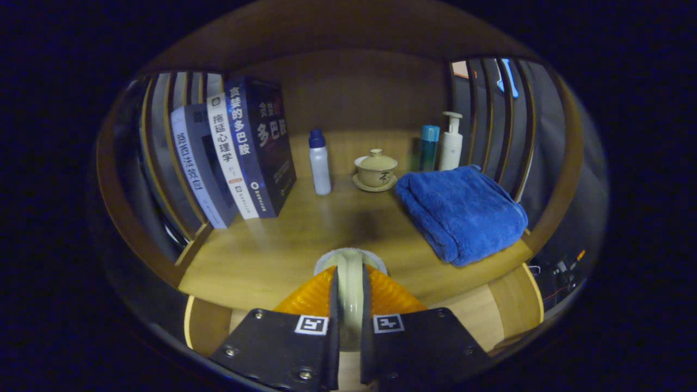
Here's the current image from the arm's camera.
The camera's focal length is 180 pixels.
Of the wooden counter at 305,239 and the blue cap at 316,139, nearest the camera position is the wooden counter.
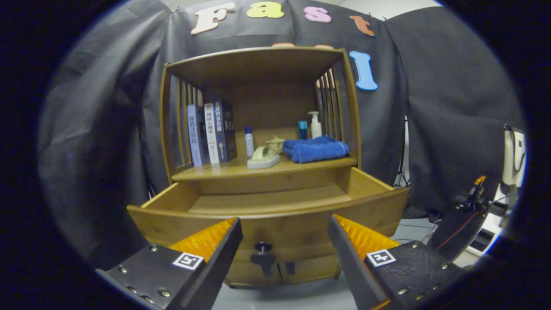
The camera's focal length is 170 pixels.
Of the countertop at 220,172 and point 205,121, nearest the camera position is the countertop at 220,172.
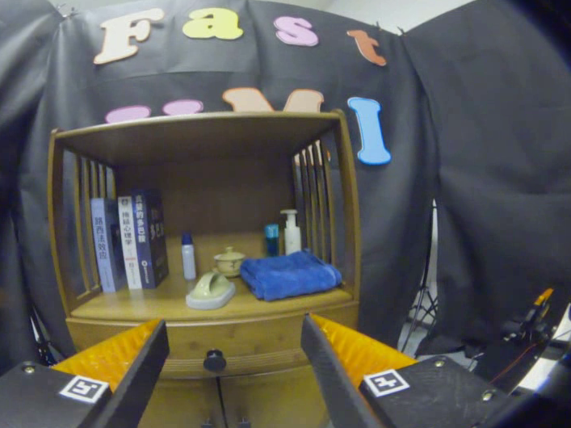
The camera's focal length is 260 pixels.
Of the pale green dish at 211,291 and point 384,390, nearest the camera position is point 384,390.
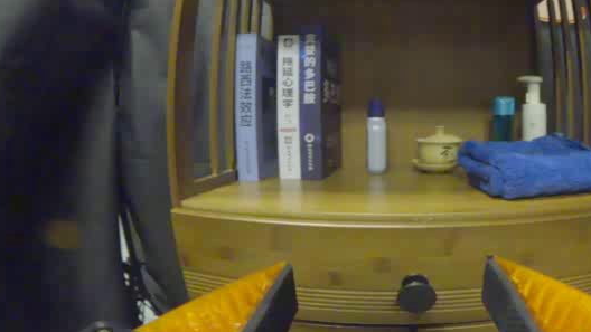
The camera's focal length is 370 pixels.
Of the countertop at 337,195 and the folded blue towel at 538,164, nearest the camera position is the folded blue towel.
